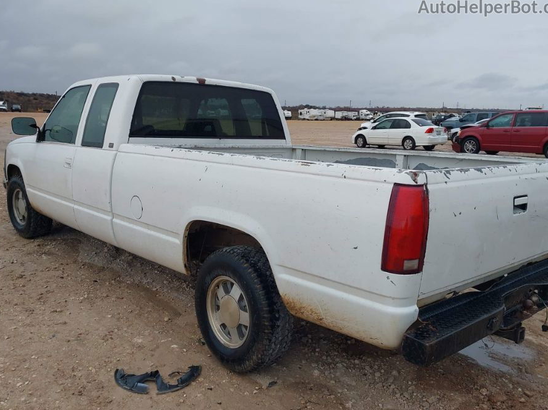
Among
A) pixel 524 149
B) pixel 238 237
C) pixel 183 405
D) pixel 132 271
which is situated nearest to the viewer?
pixel 183 405

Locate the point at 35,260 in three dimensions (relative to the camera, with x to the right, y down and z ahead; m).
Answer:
(-2.62, 0.61, 5.42)

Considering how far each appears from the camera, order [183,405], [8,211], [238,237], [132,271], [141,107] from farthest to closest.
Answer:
1. [8,211]
2. [132,271]
3. [141,107]
4. [238,237]
5. [183,405]

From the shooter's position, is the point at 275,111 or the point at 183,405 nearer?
the point at 183,405

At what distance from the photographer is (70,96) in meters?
5.31

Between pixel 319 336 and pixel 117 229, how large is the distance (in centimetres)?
189

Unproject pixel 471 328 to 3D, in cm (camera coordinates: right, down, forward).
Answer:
(102, 64, 250)

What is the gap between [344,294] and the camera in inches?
98.4

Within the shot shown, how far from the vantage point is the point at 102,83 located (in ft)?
15.4

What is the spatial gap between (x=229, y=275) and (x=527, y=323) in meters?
2.64

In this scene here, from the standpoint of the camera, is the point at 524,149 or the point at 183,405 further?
the point at 524,149

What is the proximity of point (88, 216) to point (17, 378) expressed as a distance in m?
1.67

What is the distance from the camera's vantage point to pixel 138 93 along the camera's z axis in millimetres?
4318

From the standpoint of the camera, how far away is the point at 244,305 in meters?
3.14

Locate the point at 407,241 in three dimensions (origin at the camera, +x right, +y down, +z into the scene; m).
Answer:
(0.62, 0.17, 2.26)

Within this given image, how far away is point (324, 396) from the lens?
303 cm

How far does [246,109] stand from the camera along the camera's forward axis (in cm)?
521

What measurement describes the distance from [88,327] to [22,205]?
3.03m

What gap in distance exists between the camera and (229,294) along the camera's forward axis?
324cm

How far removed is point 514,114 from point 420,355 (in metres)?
17.2

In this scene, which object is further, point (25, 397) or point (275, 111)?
point (275, 111)

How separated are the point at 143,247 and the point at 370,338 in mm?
2114

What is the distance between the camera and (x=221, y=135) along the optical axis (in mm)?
4960
